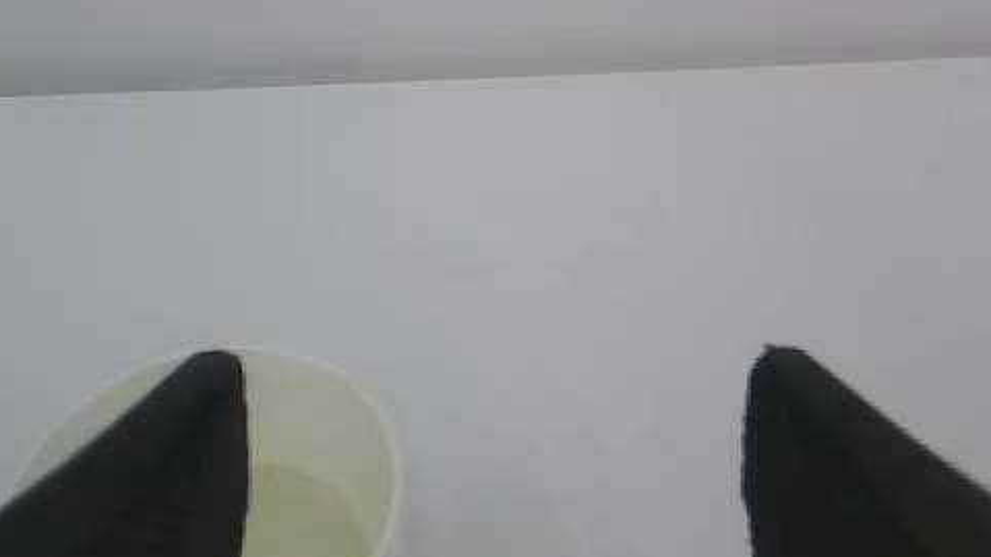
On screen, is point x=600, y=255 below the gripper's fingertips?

no

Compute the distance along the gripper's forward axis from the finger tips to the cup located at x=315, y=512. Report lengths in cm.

7.6 cm

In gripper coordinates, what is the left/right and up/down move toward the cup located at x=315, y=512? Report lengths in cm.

left: 3.8 cm, then down: 7.7 cm

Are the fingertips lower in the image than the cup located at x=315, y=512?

no

